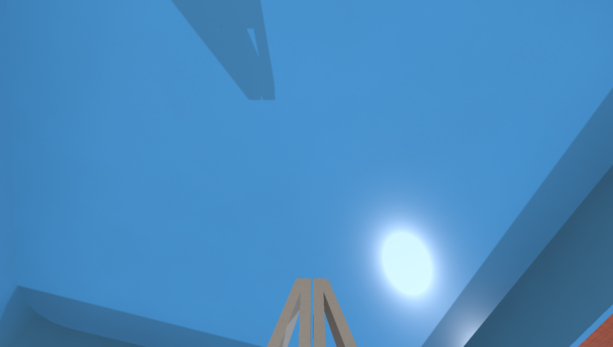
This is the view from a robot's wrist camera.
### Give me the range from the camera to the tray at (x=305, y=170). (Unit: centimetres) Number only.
14.8

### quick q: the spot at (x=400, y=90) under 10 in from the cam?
yes

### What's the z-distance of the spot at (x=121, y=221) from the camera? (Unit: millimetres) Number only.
161

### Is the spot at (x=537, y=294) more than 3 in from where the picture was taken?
yes

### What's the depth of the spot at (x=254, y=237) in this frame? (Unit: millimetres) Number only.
164

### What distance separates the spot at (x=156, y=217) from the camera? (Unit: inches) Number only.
6.3

